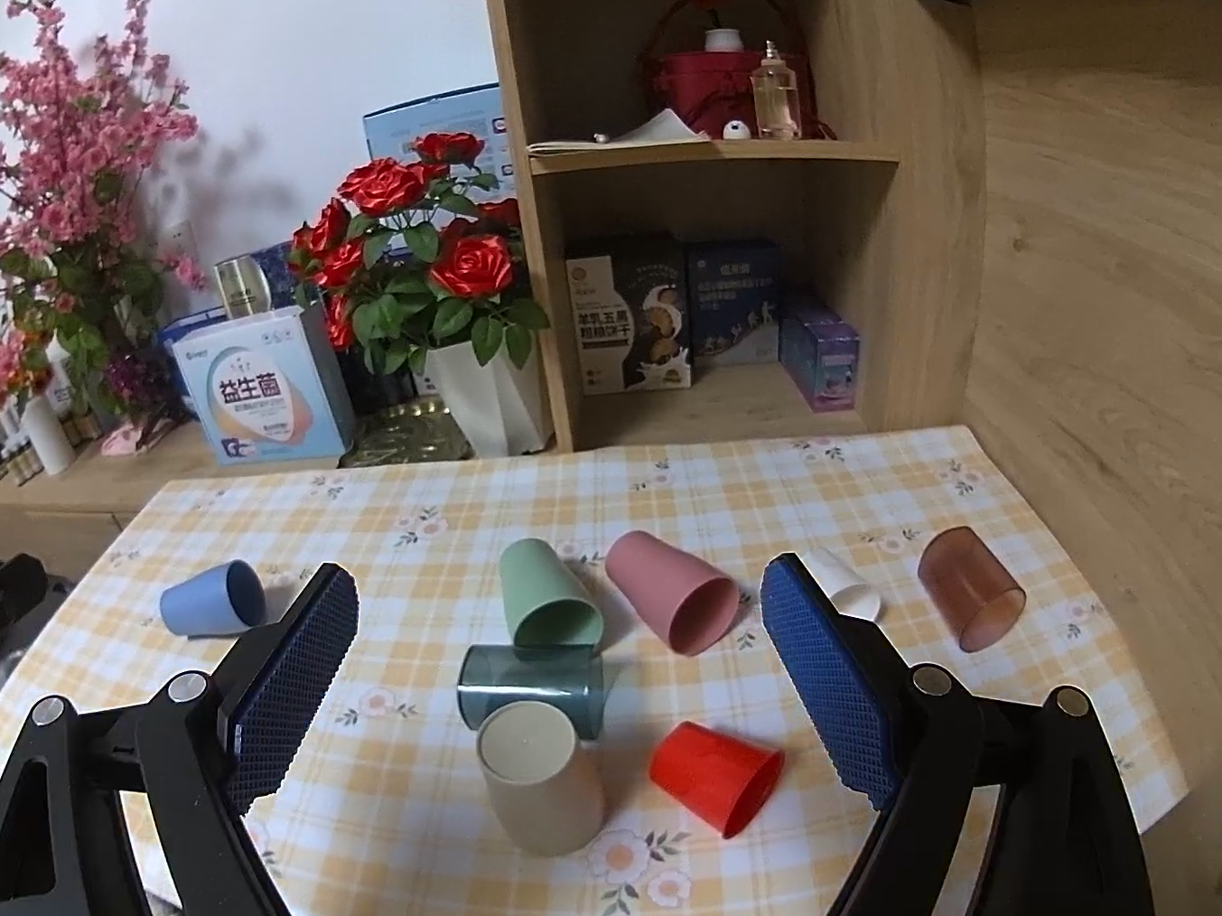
> Seen from the camera, does the red cup located at (722,775) have to move closer or farther to get over to the pink cup located at (671,608)?
farther
> The beige cup located at (545,792) stays put; if you carried the blue cup located at (225,600) there, would you move it right or left across the image?
right
> To reach the blue cup located at (225,600), which vertical direction in the picture must the red cup located at (722,775) travel?
up
> The beige cup located at (545,792) is fixed. To meet it, should the pink cup located at (671,608) go farther from the camera or closer to the camera? Reply with one of those two words.
closer
> Is the pink cup located at (671,608) less wide than 34 mm? (yes/no)
No.
